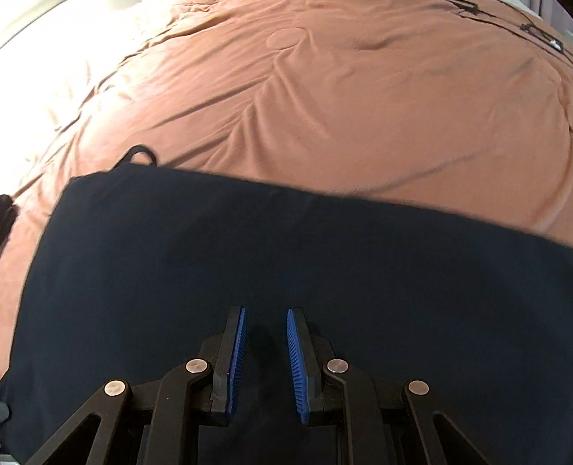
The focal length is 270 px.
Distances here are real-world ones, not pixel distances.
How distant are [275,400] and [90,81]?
67.1 centimetres

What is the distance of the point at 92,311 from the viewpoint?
0.479 ft

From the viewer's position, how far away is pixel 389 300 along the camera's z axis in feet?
0.409

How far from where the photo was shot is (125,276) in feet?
0.491

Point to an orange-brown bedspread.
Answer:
[355, 103]

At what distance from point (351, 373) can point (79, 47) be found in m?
0.877

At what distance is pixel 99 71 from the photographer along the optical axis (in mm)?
443

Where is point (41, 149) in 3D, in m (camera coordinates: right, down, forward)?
(-0.483, -0.175, 0.374)

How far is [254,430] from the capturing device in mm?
102

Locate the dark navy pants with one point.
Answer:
(312, 266)

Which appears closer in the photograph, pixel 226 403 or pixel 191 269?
pixel 226 403

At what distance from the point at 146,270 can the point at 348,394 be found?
13.2 centimetres

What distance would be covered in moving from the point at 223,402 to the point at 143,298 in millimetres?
102

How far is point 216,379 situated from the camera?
7.1 cm

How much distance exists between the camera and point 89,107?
418mm

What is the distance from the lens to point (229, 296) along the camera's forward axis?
0.136m

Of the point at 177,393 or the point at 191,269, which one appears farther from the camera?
the point at 191,269

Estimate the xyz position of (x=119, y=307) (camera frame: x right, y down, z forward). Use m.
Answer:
(-0.101, 0.045, 0.143)

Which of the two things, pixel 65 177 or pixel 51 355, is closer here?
pixel 51 355
